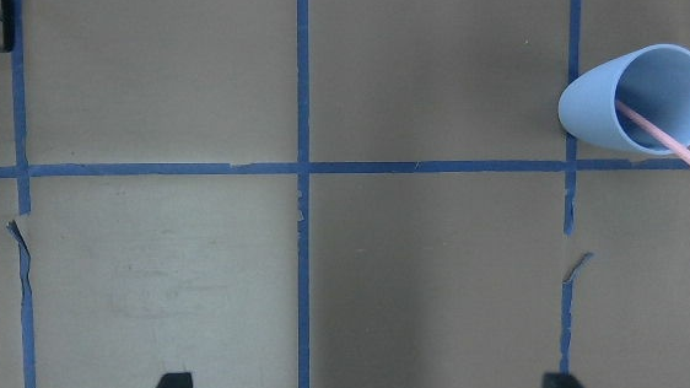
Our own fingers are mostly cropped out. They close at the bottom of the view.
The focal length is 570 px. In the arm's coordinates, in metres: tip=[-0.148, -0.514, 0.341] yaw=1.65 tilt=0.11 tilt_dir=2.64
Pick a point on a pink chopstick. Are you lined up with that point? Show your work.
Pink chopstick: at (643, 124)
Where the gripper would land: (312, 239)
Offset right in the picture ≈ 0.258 m
Offset up in the picture ≈ 0.092 m
Picture right, in the arm's axes = (cos(yaw), sin(yaw)) = (cos(1.65), sin(1.65)) = (-0.079, 0.997)
Picture up, in the arm's axes = (-sin(yaw), cos(yaw)) = (-0.997, -0.079)
Move = offset right × picture right + offset up × picture up = 0.258 × (-0.079, 0.997) + 0.092 × (-0.997, -0.079) = (-0.112, 0.250) m
Goal = tip + move = (-0.148, -0.514) + (-0.112, 0.250) = (-0.260, -0.264) m
Distance to move = √((-0.112)² + 0.250²) = 0.274 m
Lined up (within 0.02 m)? 0.274 ≥ 0.02, so no
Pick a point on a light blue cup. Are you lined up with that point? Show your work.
Light blue cup: at (661, 79)
Where the gripper would land: (312, 239)
Offset right in the picture ≈ 0.276 m
Offset up in the picture ≈ 0.129 m
Picture right, in the arm's axes = (cos(yaw), sin(yaw)) = (cos(1.65), sin(1.65)) = (-0.079, 0.997)
Picture up, in the arm's axes = (-sin(yaw), cos(yaw)) = (-0.997, -0.079)
Move = offset right × picture right + offset up × picture up = 0.276 × (-0.079, 0.997) + 0.129 × (-0.997, -0.079) = (-0.150, 0.265) m
Goal = tip + move = (-0.148, -0.514) + (-0.150, 0.265) = (-0.298, -0.249) m
Distance to move = √((-0.150)² + 0.265²) = 0.305 m
Lined up (within 0.02 m)? 0.305 ≥ 0.02, so no
